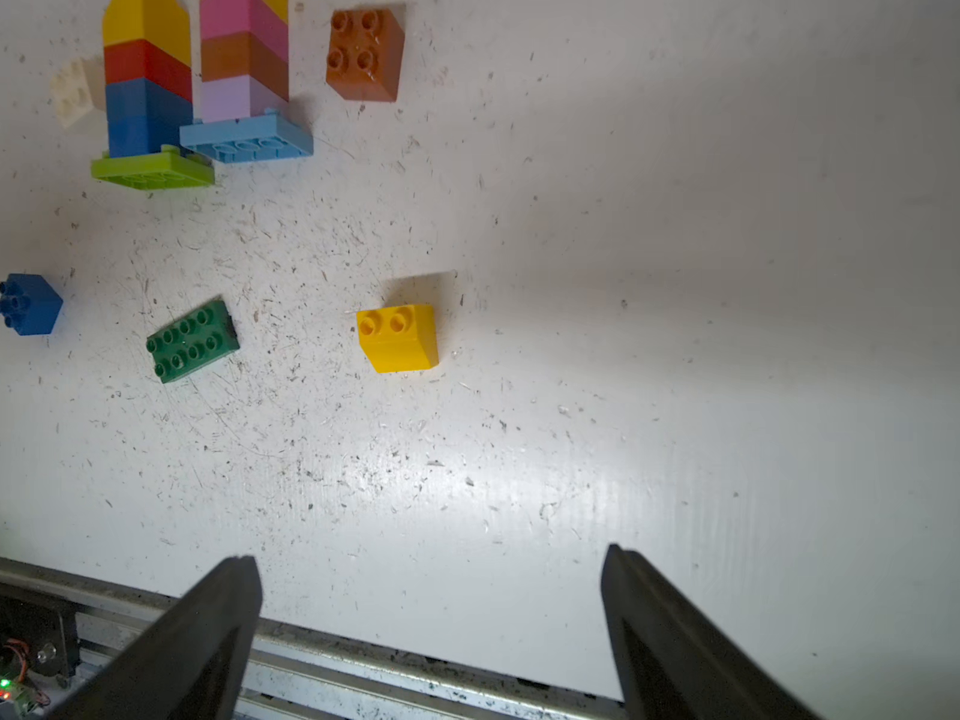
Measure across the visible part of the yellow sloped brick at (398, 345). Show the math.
Actual size ~ 3.5 cm
Edge pixels: (394, 306), (401, 372)
Apparent size = sqrt((401 - 394)**2 + (372 - 306)**2) = 66 px
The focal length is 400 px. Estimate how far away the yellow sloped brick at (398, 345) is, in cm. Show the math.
Distance from the camera = focal length * actual size / apparent size = 400 * 3.5 / 66 = 21.2 cm
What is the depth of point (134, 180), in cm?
24.9
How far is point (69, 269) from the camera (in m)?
0.304
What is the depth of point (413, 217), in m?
0.221
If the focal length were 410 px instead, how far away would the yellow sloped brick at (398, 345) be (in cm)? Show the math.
Distance from the camera = focal length * actual size / apparent size = 410 * 3.5 / 66 = 21.7 cm
